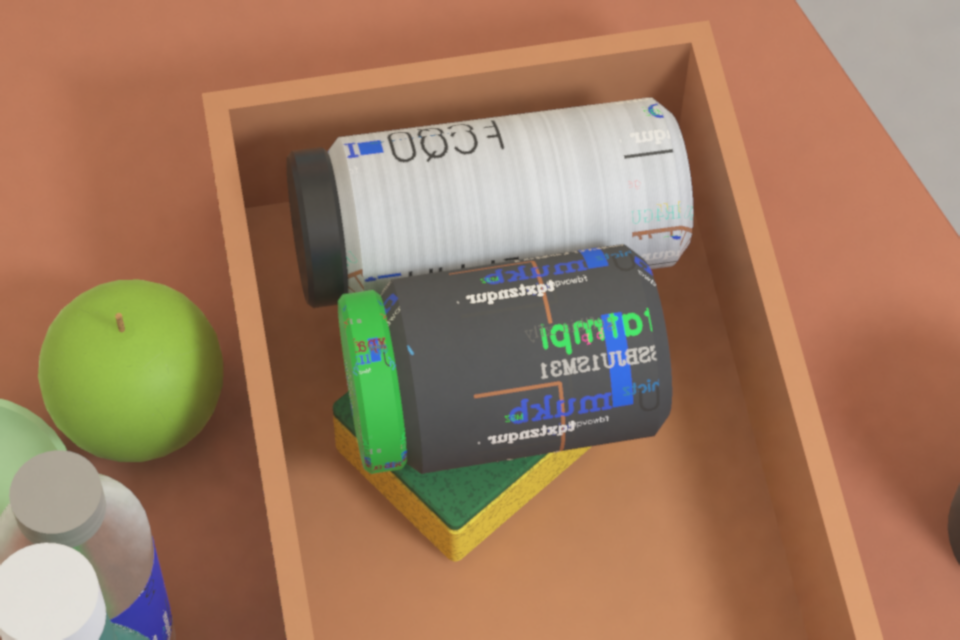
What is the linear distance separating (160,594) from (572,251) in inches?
7.56

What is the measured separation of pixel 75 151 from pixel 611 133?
24.4cm

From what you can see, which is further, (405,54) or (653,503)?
(405,54)

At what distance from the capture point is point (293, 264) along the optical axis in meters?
0.998

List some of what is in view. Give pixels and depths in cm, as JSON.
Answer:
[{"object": "jar", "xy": [506, 360], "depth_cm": 86.2}]

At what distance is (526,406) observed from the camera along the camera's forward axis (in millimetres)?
866

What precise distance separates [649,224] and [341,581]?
0.177 m

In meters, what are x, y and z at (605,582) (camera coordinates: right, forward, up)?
(0.047, 0.932, -0.099)

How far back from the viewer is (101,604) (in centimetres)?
68.8

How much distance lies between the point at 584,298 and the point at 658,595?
0.130m

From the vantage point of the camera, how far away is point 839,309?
99.4cm

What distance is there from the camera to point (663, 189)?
0.909m

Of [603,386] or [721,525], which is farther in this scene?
[721,525]

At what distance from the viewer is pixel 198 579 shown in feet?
3.063

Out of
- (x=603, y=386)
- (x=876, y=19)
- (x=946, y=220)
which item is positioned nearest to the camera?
(x=603, y=386)

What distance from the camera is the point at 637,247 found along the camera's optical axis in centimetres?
91.8

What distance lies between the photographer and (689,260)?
3.285ft

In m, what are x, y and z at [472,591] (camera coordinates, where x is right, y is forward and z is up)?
(-0.003, 0.929, -0.102)
